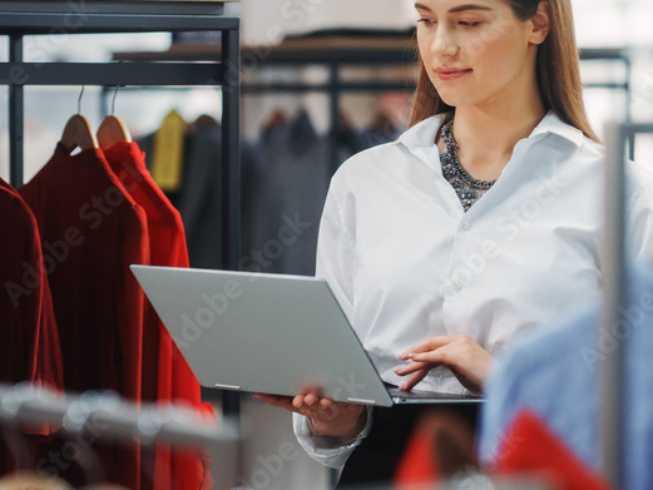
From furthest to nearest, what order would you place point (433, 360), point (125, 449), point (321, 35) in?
1. point (321, 35)
2. point (125, 449)
3. point (433, 360)

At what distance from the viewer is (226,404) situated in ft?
6.29

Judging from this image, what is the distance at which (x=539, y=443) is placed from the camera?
68 cm

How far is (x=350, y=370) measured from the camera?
52.1 inches

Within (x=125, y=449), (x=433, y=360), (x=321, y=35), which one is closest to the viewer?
(x=433, y=360)

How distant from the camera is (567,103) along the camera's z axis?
5.68 ft

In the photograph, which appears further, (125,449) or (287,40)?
(287,40)

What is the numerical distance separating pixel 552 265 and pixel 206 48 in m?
2.53

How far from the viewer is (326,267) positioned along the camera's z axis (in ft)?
5.98

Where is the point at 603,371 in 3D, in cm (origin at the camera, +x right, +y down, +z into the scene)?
(21, 9, 86)

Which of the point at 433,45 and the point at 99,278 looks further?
the point at 99,278

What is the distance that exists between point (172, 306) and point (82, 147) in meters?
1.03

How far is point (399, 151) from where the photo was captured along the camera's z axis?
5.93ft

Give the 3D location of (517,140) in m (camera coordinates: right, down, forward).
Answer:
(0.29, -0.16, 1.73)

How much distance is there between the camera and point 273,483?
13.4ft

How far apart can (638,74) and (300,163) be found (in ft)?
6.26

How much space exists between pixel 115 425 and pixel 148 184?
1511mm

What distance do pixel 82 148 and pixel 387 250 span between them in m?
0.89

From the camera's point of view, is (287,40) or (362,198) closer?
(362,198)

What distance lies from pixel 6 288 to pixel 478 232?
0.92 m

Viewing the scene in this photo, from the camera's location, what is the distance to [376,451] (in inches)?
65.3

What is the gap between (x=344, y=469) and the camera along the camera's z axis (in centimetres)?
169

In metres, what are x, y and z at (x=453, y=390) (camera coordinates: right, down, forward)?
(0.18, 0.21, 1.66)
